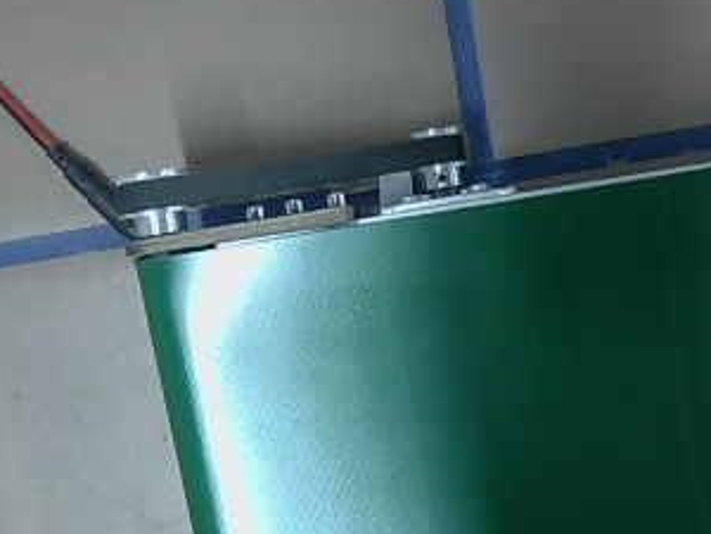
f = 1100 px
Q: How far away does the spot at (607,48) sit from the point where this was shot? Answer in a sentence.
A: That's 439 millimetres.
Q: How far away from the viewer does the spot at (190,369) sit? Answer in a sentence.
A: I'd say 391 millimetres.
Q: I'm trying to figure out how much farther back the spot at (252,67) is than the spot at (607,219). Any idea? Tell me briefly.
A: Roughly 78 millimetres.
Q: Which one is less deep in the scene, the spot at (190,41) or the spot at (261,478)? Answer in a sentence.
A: The spot at (261,478) is in front.
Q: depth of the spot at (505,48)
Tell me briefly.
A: 443 millimetres from the camera.
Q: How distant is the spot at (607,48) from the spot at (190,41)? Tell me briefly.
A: Just about 164 millimetres.
